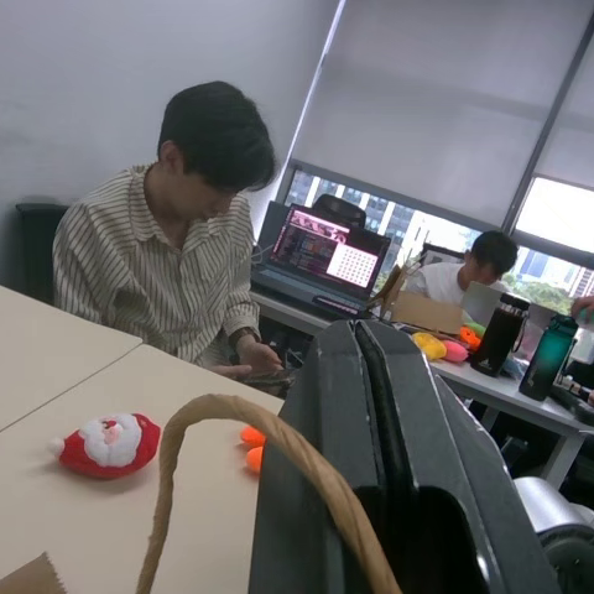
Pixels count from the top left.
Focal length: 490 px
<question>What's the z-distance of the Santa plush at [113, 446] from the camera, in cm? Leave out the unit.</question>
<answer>40.6</answer>
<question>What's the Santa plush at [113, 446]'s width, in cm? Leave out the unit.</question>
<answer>5.4</answer>
